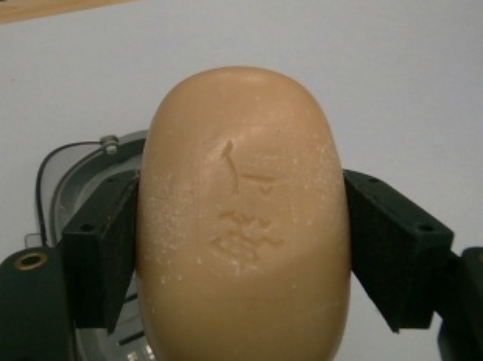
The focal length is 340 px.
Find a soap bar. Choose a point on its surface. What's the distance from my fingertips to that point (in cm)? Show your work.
Where the fingertips would meet: pixel (231, 196), depth ~ 11.4 cm
Soap bar: pixel (242, 232), depth ~ 7.3 cm
Forward = object depth - fingertip depth = 7.3 - 11.4 = -4.1 cm
Right of the fingertips ~ -0.1 cm
Down from the fingertips ~ 0.5 cm
Total distance = sqrt(forward**2 + right**2 + down**2) = sqrt((-4.1)**2 + (-0.1)**2 + 0.5**2) = 4.1 cm
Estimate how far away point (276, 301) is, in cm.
7.0
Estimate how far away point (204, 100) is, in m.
0.086
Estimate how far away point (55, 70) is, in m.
0.278
